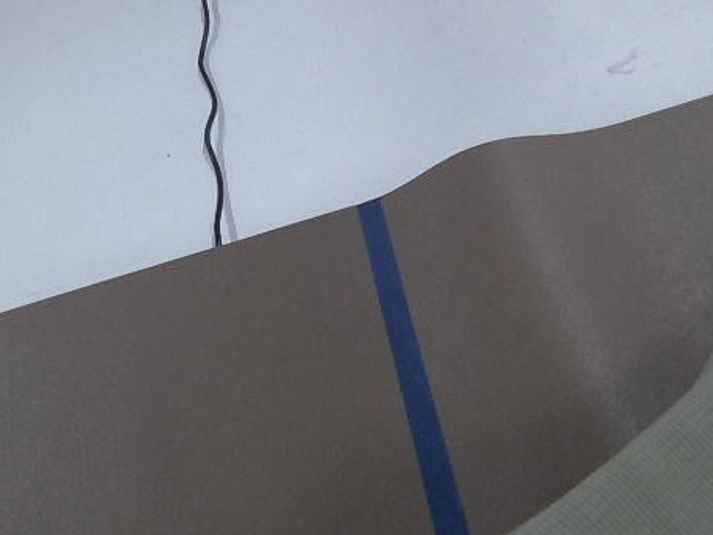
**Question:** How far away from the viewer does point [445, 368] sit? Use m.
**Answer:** 0.248 m

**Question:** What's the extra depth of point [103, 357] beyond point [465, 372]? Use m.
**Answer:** 0.043 m

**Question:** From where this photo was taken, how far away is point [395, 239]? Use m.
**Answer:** 0.284 m

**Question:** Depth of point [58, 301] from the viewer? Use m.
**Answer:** 0.311 m

